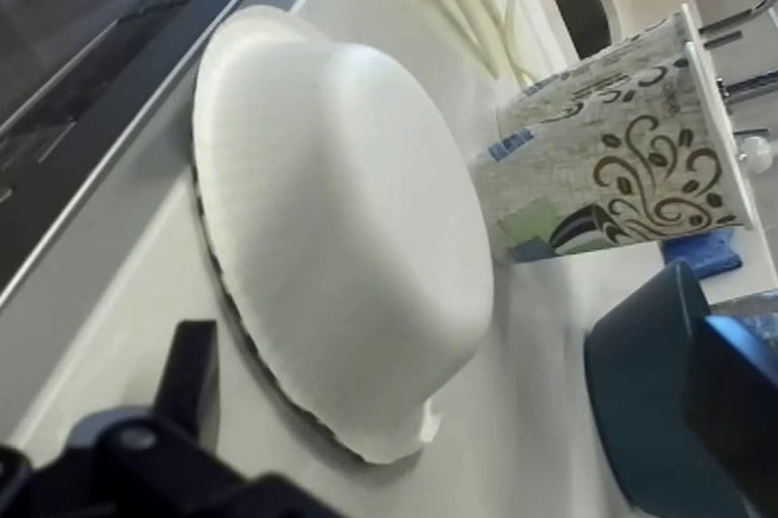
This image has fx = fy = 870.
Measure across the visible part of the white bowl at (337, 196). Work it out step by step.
True span ≈ 15.2 cm
Edge pixels: (277, 9), (415, 452)
Apparent span = √((415 - 277)² + (452 - 9)²) = 464 px
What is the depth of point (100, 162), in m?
0.27
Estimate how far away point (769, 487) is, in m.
0.13
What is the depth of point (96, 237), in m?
0.22
